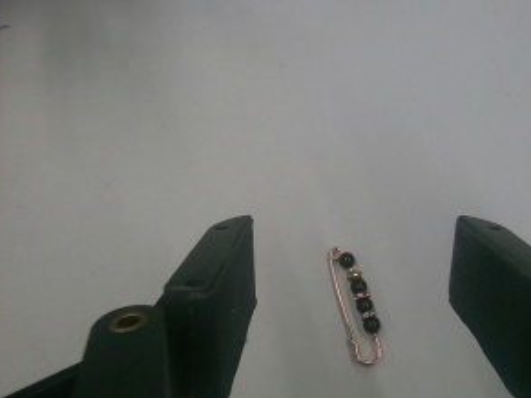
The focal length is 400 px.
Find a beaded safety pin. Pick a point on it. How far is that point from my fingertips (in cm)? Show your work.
Where the fingertips would meet: at (342, 242), depth ~ 11.2 cm
Beaded safety pin: at (336, 256), depth ~ 18.9 cm
Ahead = object depth - fingertip depth = 18.9 - 11.2 = 7.7 cm
Right of the fingertips ~ 0.3 cm
Down from the fingertips ~ 1.1 cm
Straight-line distance = sqrt(ahead**2 + right**2 + down**2) = sqrt(7.7**2 + 0.3**2 + 1.1**2) = 7.8 cm
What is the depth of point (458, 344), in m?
0.173
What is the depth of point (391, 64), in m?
0.247
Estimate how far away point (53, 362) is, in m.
0.164
